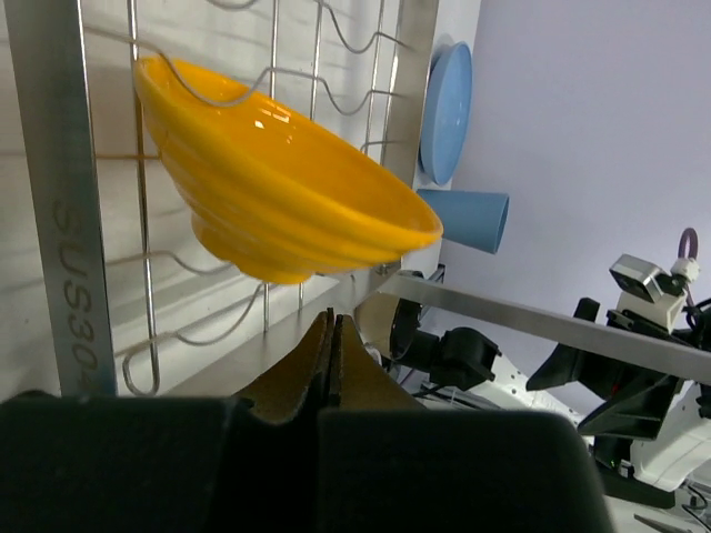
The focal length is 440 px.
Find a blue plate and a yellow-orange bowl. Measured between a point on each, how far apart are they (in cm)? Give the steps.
Blue plate: pixel (446, 121), depth ≈ 65.8 cm
Yellow-orange bowl: pixel (290, 204), depth ≈ 12.0 cm
Offset in the image plane ≈ 25.9 cm
Depth offset = 65.8 - 12.0 = 53.8 cm
Total distance = sqrt(offset in the image plane^2 + depth offset^2) = sqrt(25.9^2 + 53.8^2) = 59.7 cm
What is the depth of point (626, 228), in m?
0.78
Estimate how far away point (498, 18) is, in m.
0.77
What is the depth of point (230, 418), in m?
0.04
